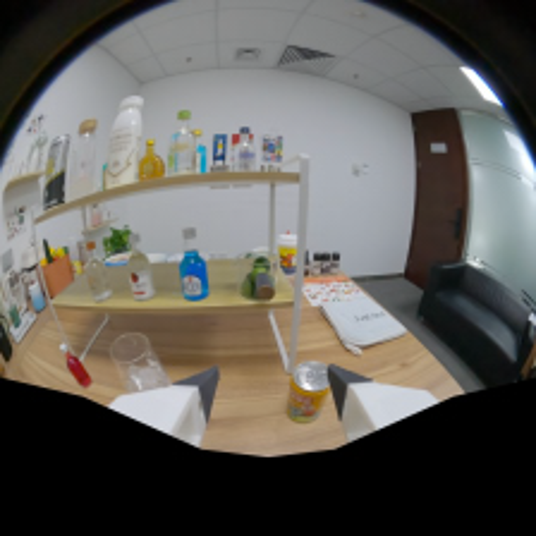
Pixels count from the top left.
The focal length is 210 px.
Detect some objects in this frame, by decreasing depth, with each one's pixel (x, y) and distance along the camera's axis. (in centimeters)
1. green potted plant: [118, 242]; 122.7 cm
2. clear glass bottle: [317, 262]; 76.8 cm
3. clear glass bottle: [247, 151]; 31.0 cm
4. two-tier shelf rack: [223, 295]; 30.2 cm
5. small yellow bottle: [151, 166]; 30.0 cm
6. clear glass bottle: [192, 269]; 26.5 cm
7. clear glass bottle: [139, 269]; 25.5 cm
8. clear glass bottle: [99, 283]; 24.7 cm
9. clear drinking glass: [132, 355]; 23.7 cm
10. clear glass bottle: [185, 156]; 21.1 cm
11. white plastic bottle: [125, 135]; 18.1 cm

